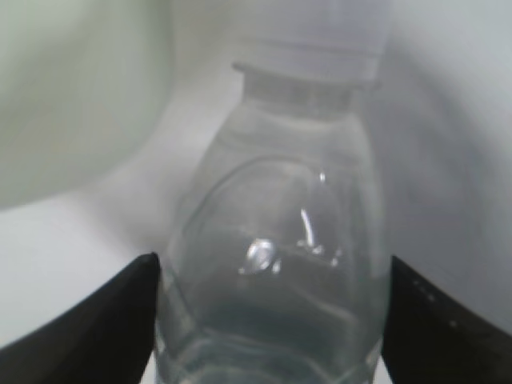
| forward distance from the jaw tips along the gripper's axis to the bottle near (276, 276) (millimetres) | 13 |
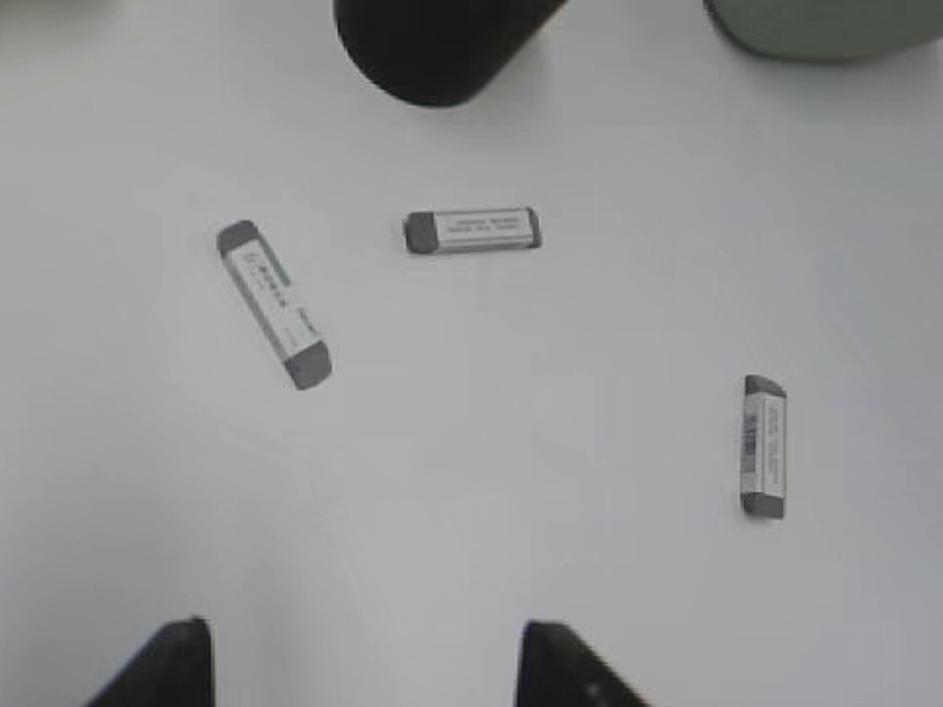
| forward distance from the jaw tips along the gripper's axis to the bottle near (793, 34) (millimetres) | 387 |
